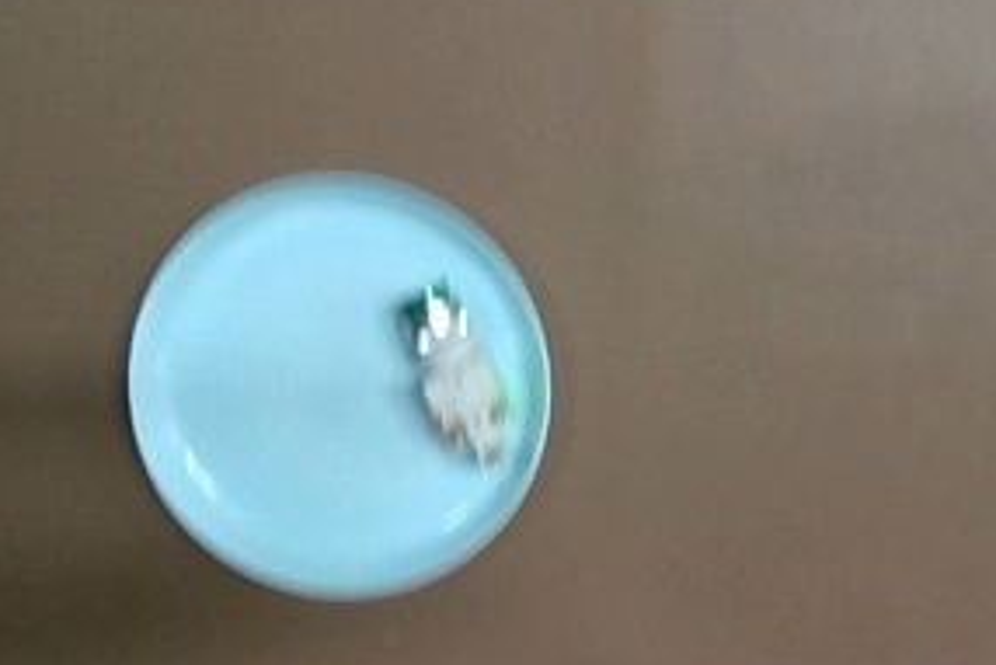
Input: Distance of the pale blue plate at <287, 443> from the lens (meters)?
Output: 0.606 m
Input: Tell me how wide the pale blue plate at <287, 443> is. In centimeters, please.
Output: 18.3 cm
